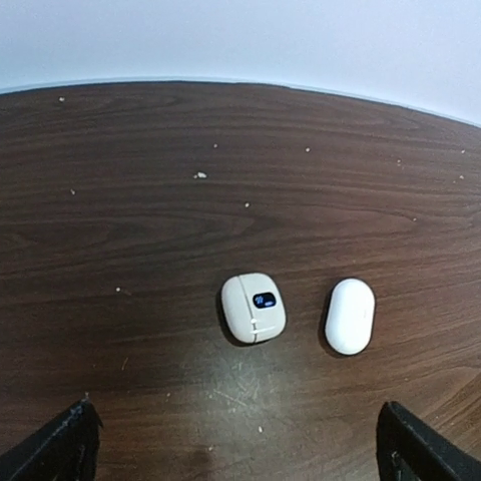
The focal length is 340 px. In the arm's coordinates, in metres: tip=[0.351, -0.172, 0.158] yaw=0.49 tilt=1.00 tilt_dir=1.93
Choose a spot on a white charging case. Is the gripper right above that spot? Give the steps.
White charging case: at (251, 298)
Spot straight below the gripper: (194, 433)
Gap right in the image ≈ 0.035 m
Gap up in the image ≈ 0.099 m
Image right, in the arm's axes = (cos(yaw), sin(yaw)) = (cos(0.49), sin(0.49)) = (0.882, 0.471)
Image up, in the arm's axes = (-sin(yaw), cos(yaw)) = (-0.471, 0.882)
Move = gap right × image right + gap up × image up = 0.035 × (0.882, 0.471) + 0.099 × (-0.471, 0.882) = (-0.016, 0.104) m
New position = tip + move = (0.351, -0.172) + (-0.016, 0.104) = (0.335, -0.068) m
Distance to move = √((-0.016)² + 0.104²) = 0.105 m
Lined up (within 0.02 m)? 0.105 ≥ 0.02, so no
